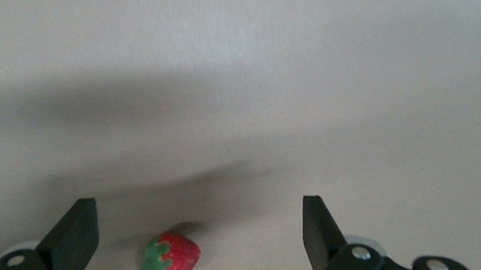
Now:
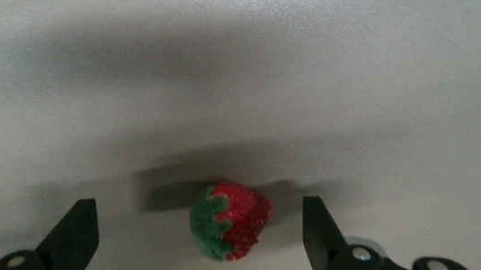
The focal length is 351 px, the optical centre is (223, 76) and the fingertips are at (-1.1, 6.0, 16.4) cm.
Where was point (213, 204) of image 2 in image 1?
[159, 249]
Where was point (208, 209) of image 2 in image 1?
[155, 251]
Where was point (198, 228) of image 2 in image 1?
[148, 267]
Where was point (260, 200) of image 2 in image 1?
[192, 246]
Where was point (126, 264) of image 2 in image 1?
out of view
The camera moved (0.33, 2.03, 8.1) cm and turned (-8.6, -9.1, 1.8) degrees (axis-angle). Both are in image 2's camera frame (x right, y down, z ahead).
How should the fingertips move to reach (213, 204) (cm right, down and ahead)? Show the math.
Same point in image 1: (159, 249)
Lens distortion: small, but there's too little parallax to triangulate reliably
Estimated depth ≈ 14.5 cm
Right of the camera = (x − centre x) × depth ÷ focal length = (213 − 223) × 14.5 ÷ 351 = -0.4 cm
Down from the camera = (y − centre y) × depth ÷ focal length = (204 − 76) × 14.5 ÷ 351 = 5.3 cm
From the fingertips = (right, down, depth) − fingertips = (-0.4, 5.3, 14.5) − (-1.1, 6.0, 16.4) = (0.7, -0.7, -1.9) cm
If I closed now, would that point be between the fingertips? yes
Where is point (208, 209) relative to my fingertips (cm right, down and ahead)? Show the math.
Same point in image 1: (155, 251)
Lens distortion: small, but there's too little parallax to triangulate reliably
Estimated depth ≈ 14.4 cm
Right of the camera = (x − centre x) × depth ÷ focal length = (208 − 223) × 14.4 ÷ 351 = -0.6 cm
Down from the camera = (y − centre y) × depth ÷ focal length = (209 − 76) × 14.4 ÷ 351 = 5.5 cm
From the fingertips = (right, down, depth) − fingertips = (-0.6, 5.5, 14.4) − (-1.1, 6.0, 16.4) = (0.5, -0.5, -2.0) cm
If I closed now, would that point be between the fingertips? yes
